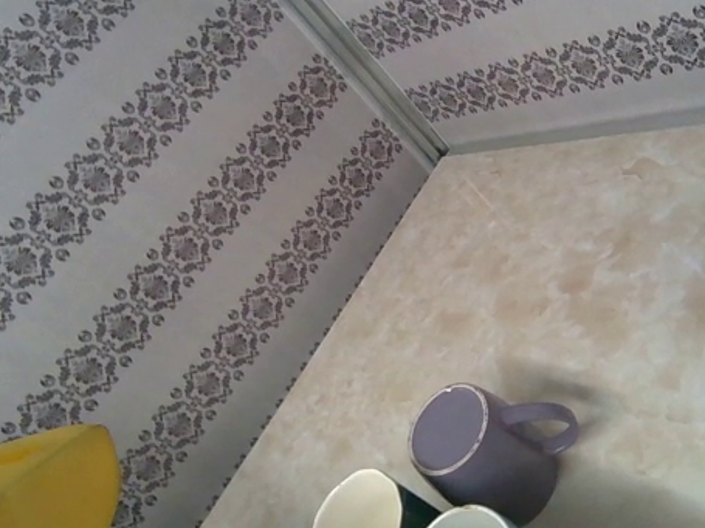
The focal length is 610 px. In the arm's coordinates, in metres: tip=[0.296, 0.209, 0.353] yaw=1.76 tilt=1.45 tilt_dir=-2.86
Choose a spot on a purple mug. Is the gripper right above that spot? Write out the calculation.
Purple mug: pixel (478, 446)
Spot straight below the gripper: below the image
Gap right in the image ≈ -0.137 m
Gap up in the image ≈ 0.202 m
Image right, in the arm's axes = (cos(yaw), sin(yaw)) = (cos(1.76), sin(1.76)) = (-0.188, 0.982)
Image up, in the arm's axes = (-sin(yaw), cos(yaw)) = (-0.982, -0.188)
Move = gap right · image right + gap up · image up = -0.137 · (-0.188, 0.982) + 0.202 · (-0.982, -0.188) = (-0.173, -0.173) m
New position = tip + move = (0.296, 0.209) + (-0.173, -0.173) = (0.123, 0.036) m
Distance to move = √((-0.173)² + (-0.173)²) = 0.245 m
Lined up (within 0.02 m)? 0.245 ≥ 0.02, so no
